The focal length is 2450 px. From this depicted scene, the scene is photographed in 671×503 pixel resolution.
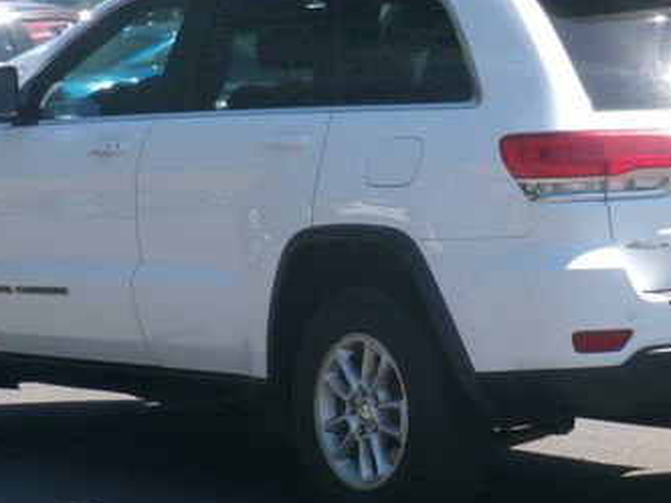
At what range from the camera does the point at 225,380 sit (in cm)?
813

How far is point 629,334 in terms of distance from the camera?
7022 millimetres

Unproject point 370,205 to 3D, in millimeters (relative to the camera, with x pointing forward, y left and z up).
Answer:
(7475, -108, 142)

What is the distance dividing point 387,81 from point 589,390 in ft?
4.08

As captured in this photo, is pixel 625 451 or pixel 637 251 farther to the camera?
pixel 625 451

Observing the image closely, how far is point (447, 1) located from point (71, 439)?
3017 mm

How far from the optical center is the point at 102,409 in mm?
10589

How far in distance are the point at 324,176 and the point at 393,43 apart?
483 millimetres

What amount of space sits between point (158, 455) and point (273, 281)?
1723 mm

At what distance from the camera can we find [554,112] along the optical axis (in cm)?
709

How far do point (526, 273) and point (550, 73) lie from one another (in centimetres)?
60

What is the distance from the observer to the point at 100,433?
9892mm

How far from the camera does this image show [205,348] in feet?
26.8

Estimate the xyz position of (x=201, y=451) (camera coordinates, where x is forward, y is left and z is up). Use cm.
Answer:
(943, 51, -77)

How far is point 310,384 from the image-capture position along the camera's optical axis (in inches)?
305

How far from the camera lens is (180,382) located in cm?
831

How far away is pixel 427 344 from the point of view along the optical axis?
7.38 meters

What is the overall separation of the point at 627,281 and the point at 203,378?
1.78 m

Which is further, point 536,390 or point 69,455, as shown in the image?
point 69,455

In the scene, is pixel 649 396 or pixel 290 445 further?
pixel 290 445

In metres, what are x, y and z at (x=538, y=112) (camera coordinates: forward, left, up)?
(7.11, -0.59, 0.40)
